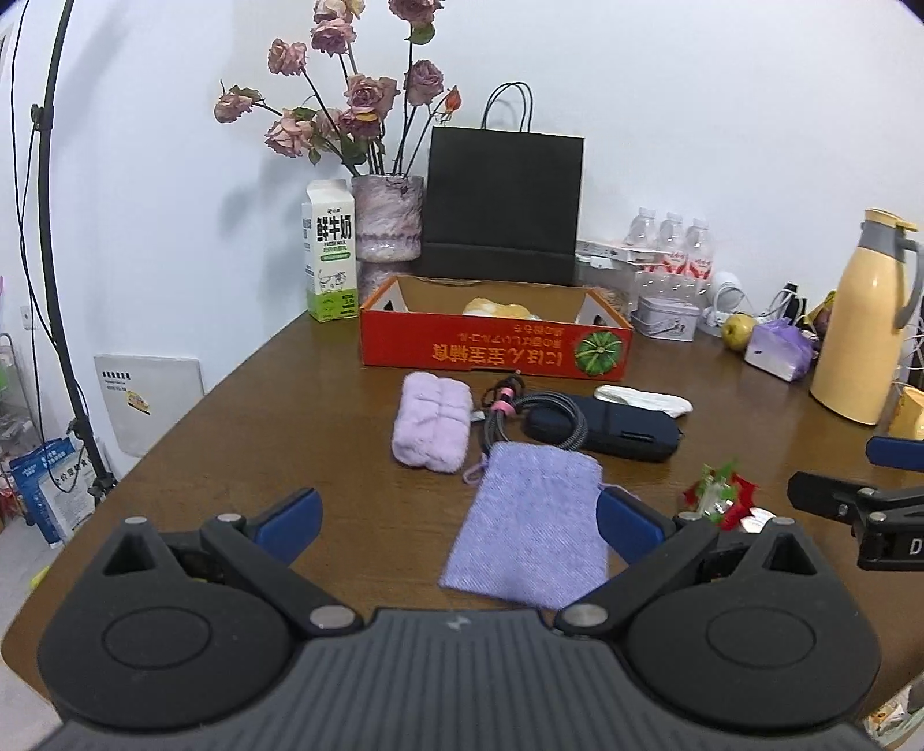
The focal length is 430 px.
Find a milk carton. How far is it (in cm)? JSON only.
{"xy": [328, 217], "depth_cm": 62.1}
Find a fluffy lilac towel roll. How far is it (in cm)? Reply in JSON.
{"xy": [434, 413], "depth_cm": 33.6}
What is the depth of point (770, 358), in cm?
58.0
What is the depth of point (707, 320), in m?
0.77
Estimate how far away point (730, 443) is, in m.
0.39
